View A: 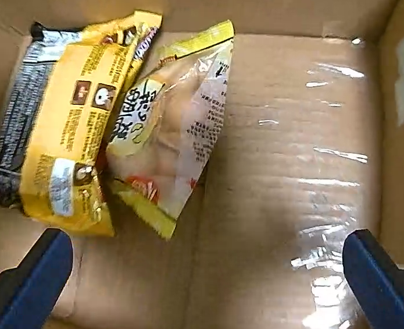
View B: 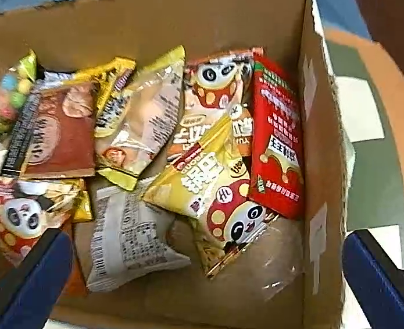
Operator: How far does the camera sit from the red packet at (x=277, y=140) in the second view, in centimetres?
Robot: 26.2
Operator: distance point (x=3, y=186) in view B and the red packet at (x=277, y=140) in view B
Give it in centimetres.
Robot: 21.5
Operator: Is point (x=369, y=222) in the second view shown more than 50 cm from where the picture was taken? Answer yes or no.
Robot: No
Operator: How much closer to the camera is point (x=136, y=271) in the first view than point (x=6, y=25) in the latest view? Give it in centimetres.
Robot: 6.2
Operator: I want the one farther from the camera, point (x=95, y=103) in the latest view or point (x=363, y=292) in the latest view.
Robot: point (x=95, y=103) in the latest view
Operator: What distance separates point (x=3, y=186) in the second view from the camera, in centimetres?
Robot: 25.4
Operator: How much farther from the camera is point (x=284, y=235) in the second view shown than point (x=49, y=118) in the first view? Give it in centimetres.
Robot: 3.5
